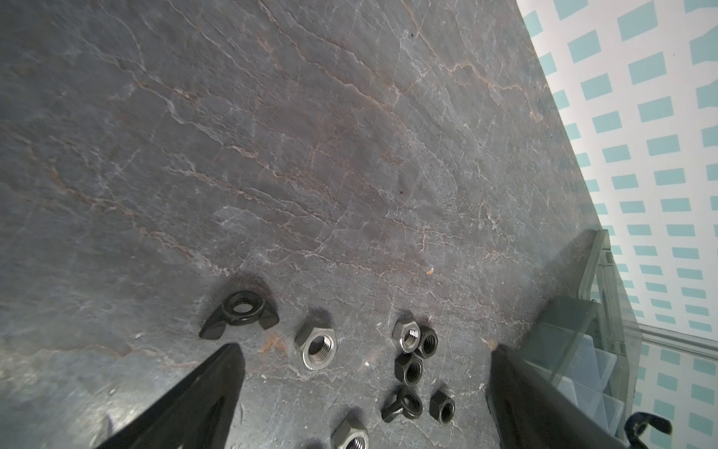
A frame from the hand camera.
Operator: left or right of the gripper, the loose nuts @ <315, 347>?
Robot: Left for the loose nuts @ <315, 347>.
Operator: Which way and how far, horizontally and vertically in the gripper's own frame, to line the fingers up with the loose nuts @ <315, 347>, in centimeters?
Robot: Move 3.1 cm left and 5.8 cm down.
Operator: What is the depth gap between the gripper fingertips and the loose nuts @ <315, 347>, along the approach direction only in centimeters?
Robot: Looks like 4.9 cm.
